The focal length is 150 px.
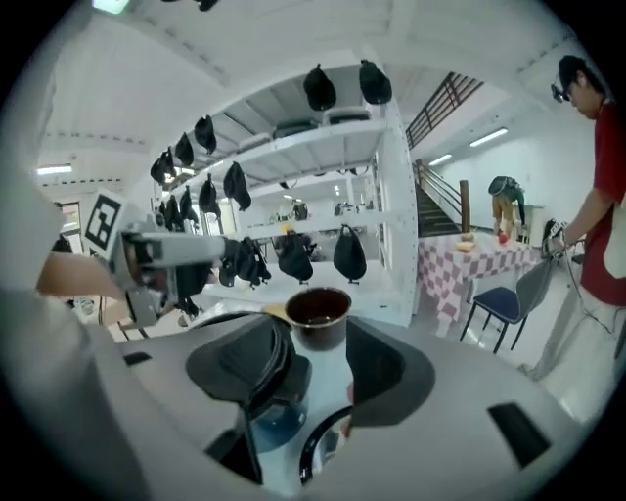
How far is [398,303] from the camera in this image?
0.683 m

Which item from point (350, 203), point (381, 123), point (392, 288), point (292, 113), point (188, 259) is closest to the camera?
point (188, 259)

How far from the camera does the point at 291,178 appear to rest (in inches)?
49.14

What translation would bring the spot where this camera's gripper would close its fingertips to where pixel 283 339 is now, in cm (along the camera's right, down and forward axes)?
(-4.1, 10.8, 12.3)

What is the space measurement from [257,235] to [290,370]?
0.691 m

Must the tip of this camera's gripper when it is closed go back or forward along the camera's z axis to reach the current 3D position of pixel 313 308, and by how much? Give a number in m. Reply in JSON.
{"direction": "forward", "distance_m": 0.457}

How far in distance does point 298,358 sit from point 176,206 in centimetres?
128.5

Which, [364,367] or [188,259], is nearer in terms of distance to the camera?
[364,367]

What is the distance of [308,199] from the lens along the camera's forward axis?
583.4cm

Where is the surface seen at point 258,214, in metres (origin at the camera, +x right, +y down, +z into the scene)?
(-2.155, -1.301, 5.825)

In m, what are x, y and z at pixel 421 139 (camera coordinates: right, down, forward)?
(3.374, -3.281, 3.308)

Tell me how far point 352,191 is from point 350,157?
5.005 metres

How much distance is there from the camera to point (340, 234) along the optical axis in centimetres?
65.1

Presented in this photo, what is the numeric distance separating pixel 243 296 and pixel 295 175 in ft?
3.475

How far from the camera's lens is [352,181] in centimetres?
545.0

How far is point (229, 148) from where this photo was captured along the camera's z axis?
1214 mm

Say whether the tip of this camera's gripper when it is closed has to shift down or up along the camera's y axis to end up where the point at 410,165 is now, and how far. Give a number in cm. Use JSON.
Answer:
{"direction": "up", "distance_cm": 41.0}

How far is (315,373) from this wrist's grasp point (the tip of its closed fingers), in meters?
0.369

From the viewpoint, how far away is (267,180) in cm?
128.5

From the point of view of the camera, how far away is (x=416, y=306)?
1.122 m

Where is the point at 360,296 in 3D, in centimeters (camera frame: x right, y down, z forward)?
(25.6, 25.8, 72.4)

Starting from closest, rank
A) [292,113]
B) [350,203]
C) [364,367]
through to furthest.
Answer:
[364,367] → [292,113] → [350,203]

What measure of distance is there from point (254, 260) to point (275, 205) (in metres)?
5.724

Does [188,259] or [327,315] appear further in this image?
[327,315]

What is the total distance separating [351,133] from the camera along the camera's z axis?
22.50 inches

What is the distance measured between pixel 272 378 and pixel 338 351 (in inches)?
12.31

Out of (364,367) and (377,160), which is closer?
(364,367)
